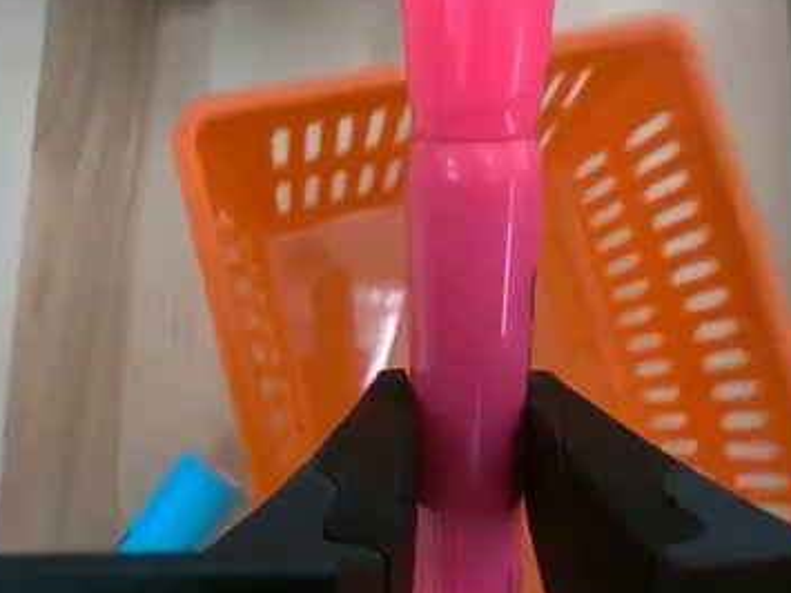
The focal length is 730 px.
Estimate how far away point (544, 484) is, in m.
0.086
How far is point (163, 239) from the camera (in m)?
0.186
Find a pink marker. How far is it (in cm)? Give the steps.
Location: (475, 157)
Opposite edges: (408, 267), (535, 267)
Apparent size = 535 - 408 = 127 px
Actual size: about 1.6 cm
Distance = focal length * actual size / apparent size = 730 * 1.6 / 127 = 9.2 cm
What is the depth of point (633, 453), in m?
0.076
